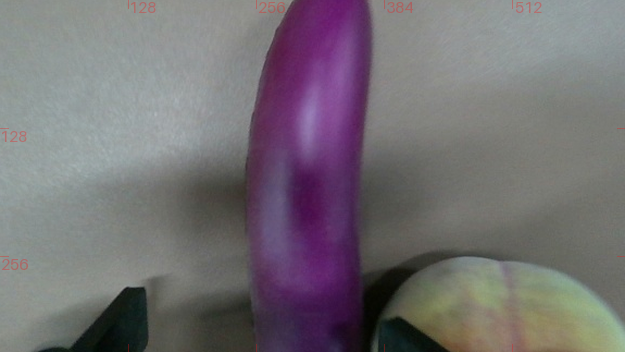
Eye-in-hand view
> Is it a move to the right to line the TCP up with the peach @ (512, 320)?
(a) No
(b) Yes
(b) Yes
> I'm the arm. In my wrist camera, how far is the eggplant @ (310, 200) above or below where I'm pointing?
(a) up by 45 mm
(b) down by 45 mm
(a) up by 45 mm
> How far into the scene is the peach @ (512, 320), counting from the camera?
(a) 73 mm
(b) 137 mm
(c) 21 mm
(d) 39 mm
(b) 137 mm
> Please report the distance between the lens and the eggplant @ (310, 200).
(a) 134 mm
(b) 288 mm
(a) 134 mm
